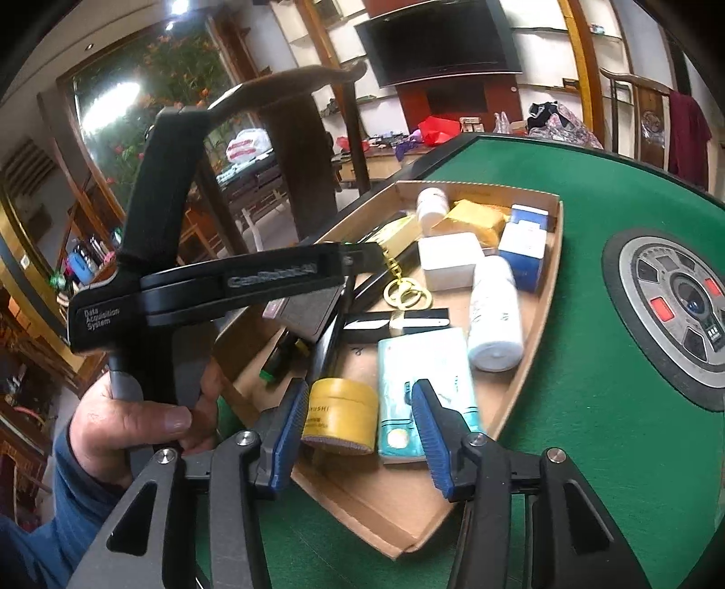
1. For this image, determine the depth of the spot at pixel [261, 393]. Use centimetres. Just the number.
20.3
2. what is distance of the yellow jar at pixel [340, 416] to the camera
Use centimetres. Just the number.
12.9
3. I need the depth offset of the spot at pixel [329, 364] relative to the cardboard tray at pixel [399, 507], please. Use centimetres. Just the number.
5.7
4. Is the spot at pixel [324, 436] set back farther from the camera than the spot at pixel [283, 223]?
no
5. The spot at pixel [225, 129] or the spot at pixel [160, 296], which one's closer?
spot at pixel [160, 296]
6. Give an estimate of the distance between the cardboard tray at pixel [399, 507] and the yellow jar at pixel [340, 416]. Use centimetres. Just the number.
6.2
